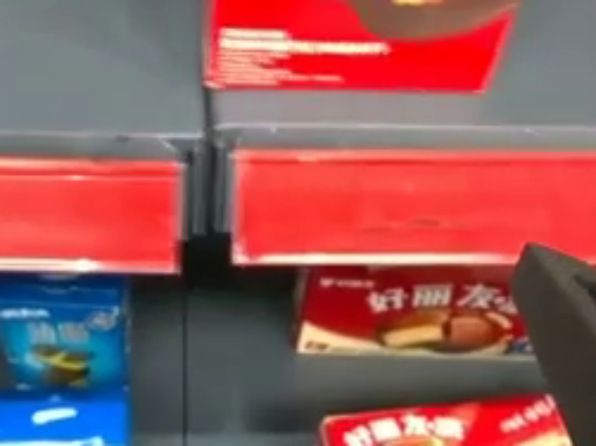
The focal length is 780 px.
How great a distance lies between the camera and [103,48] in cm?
30.5

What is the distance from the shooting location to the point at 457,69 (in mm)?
288

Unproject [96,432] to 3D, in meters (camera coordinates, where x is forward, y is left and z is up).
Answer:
(0.463, 0.126, -0.132)

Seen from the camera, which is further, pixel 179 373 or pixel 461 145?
pixel 179 373

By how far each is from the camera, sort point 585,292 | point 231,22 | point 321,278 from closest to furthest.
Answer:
point 585,292, point 231,22, point 321,278

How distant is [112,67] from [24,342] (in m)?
0.303

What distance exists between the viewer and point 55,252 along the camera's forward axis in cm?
27.2

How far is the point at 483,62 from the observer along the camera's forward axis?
28.7 cm

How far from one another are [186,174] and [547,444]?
1.191ft

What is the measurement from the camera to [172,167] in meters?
0.268

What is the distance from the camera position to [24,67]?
0.958 ft

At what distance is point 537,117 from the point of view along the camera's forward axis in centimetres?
28.8

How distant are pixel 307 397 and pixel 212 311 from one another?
11.3 centimetres

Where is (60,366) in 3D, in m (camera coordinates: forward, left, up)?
(0.551, 0.177, -0.107)

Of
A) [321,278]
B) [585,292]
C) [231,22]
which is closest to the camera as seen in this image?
[585,292]

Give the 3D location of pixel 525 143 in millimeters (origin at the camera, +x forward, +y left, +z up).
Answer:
(285, -76, 27)

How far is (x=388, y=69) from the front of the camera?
28.5 centimetres

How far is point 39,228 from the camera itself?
268 mm

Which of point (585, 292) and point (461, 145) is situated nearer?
point (585, 292)

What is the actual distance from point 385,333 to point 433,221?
1.238ft

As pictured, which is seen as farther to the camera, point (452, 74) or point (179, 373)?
point (179, 373)

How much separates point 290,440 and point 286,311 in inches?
4.81

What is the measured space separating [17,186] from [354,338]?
0.429 metres
